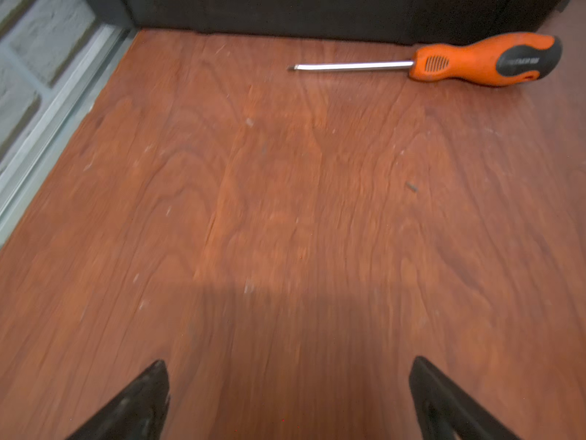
**Question:** Is the spot at x=292, y=43 farther from the camera than the spot at x=578, y=200? Return JSON.
**Answer:** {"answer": true}

**Question:** What's the camera's distance to the spot at x=224, y=395 (cm)? Return JSON.
**Answer:** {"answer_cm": 11.7}

**Question:** What is the distance between the camera and the spot at x=387, y=35 (cm)? Return JSON.
**Answer:** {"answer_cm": 20.3}

**Question:** Depth to the spot at x=143, y=88, please. Use cm. Return JSON.
**Answer:** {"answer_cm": 21.1}

**Question:** Check whether the distance from the camera to the spot at x=538, y=79 is below 40 cm. Return JSON.
**Answer:** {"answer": true}

**Question:** What is the distance between the camera and the spot at x=240, y=205 (cm)? Return JSON.
**Answer:** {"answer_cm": 16.2}

